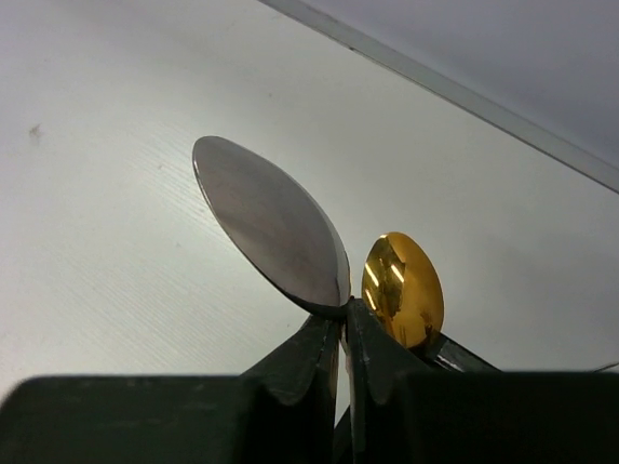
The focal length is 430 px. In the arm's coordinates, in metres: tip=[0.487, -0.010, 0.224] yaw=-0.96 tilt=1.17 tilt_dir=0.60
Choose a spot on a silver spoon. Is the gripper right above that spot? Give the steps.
Silver spoon: at (265, 211)
Spot straight below the gripper: (342, 306)
Error right in the picture ≈ -0.019 m
Error up in the picture ≈ 0.016 m
Picture right, in the arm's axes = (cos(yaw), sin(yaw)) = (cos(-0.96), sin(-0.96)) = (0.574, -0.819)
Picture up, in the arm's axes = (-sin(yaw), cos(yaw)) = (0.819, 0.574)
Move = error right × picture right + error up × picture up = -0.019 × (0.574, -0.819) + 0.016 × (0.819, 0.574) = (0.002, 0.025) m
Goal = tip + move = (0.487, -0.010) + (0.002, 0.025) = (0.489, 0.015) m
Length of the move = √(0.002² + 0.025²) = 0.025 m
Lined up (within 0.02 m)? 0.025 ≥ 0.02, so no
